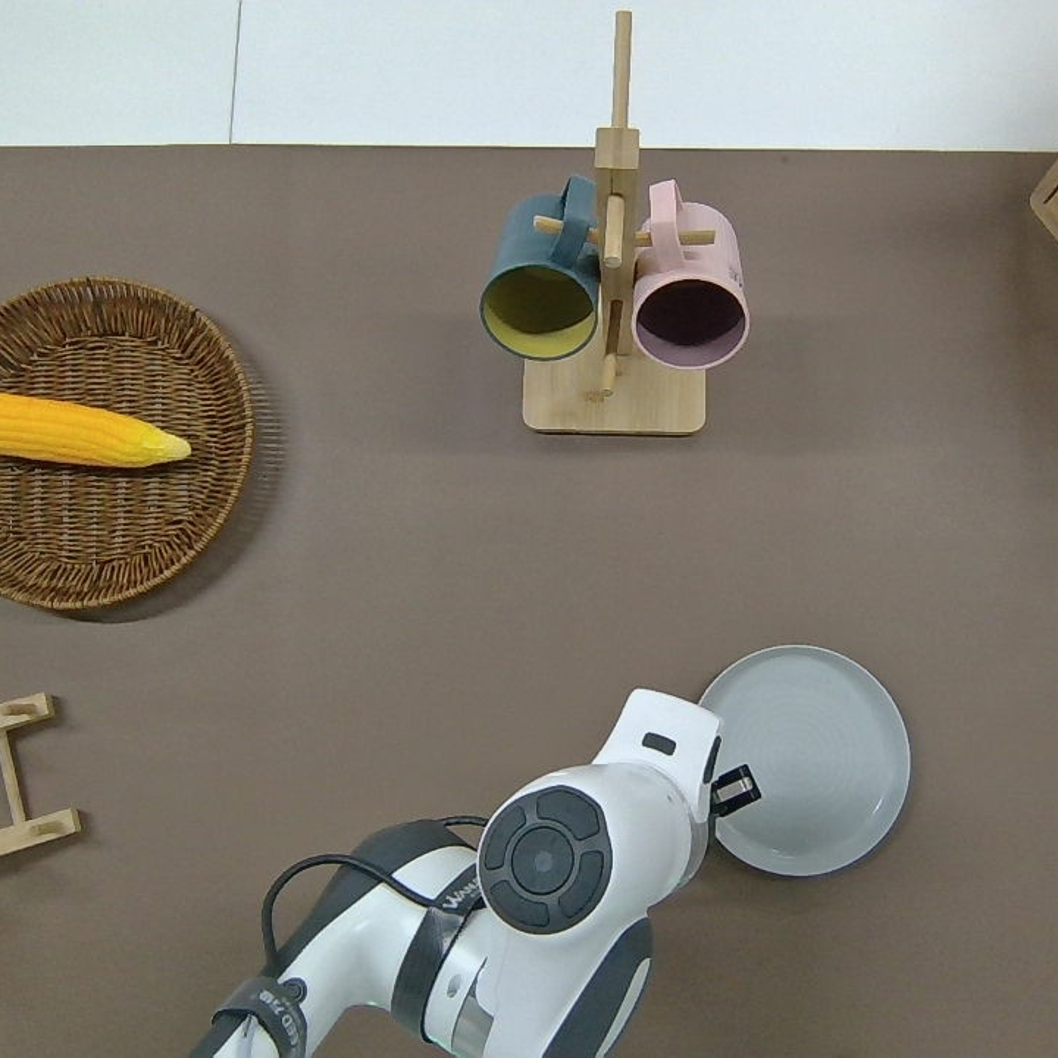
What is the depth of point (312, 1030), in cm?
51.4
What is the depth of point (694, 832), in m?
0.619
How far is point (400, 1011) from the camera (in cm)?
55.0
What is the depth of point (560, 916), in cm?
49.1
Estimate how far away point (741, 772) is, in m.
0.746
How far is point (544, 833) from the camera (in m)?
0.505
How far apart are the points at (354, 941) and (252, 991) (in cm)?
5.7
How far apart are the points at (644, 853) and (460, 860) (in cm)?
11.9
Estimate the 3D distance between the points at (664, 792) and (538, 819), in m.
0.119
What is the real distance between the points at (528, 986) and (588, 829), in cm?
8.6
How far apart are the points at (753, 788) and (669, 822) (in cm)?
16.5
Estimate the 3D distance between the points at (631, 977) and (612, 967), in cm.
1.6
